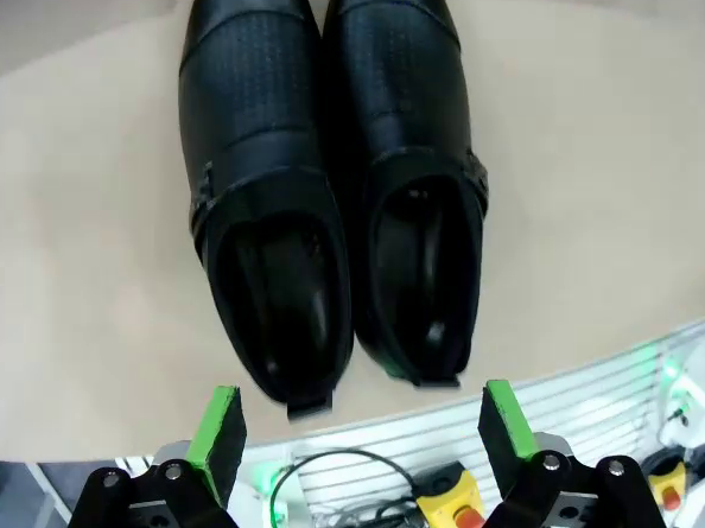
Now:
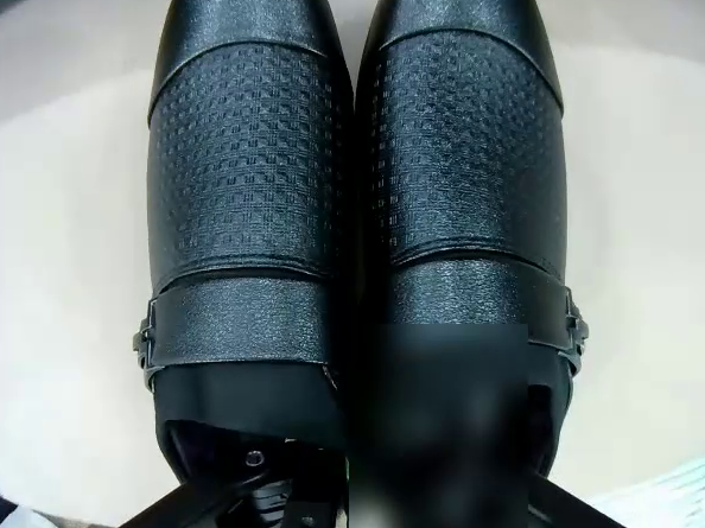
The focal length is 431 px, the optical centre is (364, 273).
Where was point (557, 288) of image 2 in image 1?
[460, 133]
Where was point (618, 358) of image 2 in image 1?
[533, 236]
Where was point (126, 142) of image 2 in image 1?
[137, 78]
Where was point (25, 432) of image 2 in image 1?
[25, 359]
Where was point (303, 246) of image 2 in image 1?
[298, 107]
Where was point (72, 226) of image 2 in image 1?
[86, 148]
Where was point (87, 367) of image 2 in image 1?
[92, 274]
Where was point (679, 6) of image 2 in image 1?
out of view
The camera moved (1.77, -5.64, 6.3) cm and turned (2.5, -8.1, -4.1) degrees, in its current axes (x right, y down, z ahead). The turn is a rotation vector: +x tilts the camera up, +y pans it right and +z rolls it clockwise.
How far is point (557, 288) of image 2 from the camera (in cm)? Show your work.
Same point in image 1: (460, 133)
Lens distortion: too large to triangulate
Estimated depth ≈ 11.8 cm
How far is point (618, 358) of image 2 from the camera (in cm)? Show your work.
Same point in image 1: (533, 236)
Lens distortion: too large to triangulate
Estimated depth ≈ 22.7 cm
